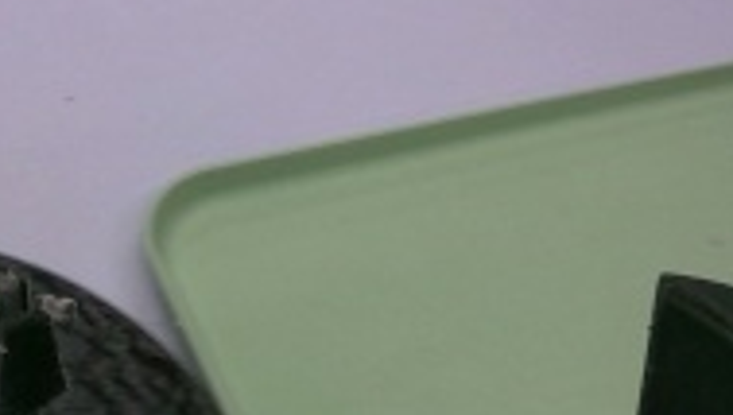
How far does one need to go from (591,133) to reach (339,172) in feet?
0.40

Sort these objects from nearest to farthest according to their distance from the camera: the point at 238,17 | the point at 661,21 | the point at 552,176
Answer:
the point at 552,176 < the point at 238,17 < the point at 661,21

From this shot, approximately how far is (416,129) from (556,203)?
0.06m

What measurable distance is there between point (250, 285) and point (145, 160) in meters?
0.07

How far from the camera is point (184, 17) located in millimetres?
381

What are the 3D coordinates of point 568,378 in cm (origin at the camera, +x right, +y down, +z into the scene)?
(6.4, 5.5, 27.6)

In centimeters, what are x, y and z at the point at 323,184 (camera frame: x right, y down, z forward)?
(-1.7, -0.9, 31.6)

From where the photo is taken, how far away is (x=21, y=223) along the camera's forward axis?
0.27 meters

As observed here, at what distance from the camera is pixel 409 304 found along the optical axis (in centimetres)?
28.3

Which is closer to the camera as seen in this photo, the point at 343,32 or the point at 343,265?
the point at 343,265

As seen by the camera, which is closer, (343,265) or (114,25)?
(343,265)

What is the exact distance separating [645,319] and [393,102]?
0.14 metres

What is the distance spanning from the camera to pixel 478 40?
1.373ft

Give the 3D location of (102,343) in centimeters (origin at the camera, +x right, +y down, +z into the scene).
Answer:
(-7.5, 3.8, 23.1)

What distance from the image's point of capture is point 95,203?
288 millimetres

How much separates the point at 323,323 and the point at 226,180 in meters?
0.07

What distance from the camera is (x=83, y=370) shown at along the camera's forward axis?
0.23 meters

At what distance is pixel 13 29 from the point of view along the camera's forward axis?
0.35 metres

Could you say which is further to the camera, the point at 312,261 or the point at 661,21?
the point at 661,21

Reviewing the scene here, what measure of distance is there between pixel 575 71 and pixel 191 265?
228 millimetres

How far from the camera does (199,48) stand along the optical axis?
367 mm

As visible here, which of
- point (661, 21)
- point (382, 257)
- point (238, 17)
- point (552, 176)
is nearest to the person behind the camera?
point (382, 257)

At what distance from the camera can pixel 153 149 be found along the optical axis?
0.31 meters
